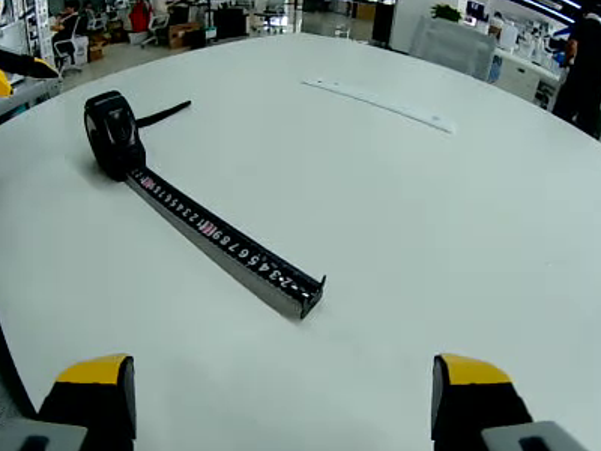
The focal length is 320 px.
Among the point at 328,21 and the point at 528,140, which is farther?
the point at 328,21

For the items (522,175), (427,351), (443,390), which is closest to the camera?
(443,390)

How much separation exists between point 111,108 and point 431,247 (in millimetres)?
332

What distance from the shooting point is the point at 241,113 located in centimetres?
43.4

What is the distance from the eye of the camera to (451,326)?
7.96 inches

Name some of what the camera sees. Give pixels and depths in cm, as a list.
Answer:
- dark numbered blade [229, 239]: 23.7 cm

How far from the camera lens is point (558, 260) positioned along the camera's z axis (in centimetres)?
25.7

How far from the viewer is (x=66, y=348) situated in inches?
6.26

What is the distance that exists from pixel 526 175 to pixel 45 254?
0.598 meters

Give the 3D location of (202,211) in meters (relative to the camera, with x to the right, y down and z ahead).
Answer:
(-0.081, -0.011, 0.253)

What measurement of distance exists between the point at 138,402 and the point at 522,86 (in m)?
3.198

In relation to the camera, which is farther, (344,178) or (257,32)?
(257,32)

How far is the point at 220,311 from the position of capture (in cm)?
20.1

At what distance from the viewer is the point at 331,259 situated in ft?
0.798

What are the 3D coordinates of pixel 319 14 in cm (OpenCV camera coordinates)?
(39.6, -396.1, 502.6)

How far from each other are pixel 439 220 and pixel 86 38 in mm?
4796

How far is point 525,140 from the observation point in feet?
1.617

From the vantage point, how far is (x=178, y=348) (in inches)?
6.97
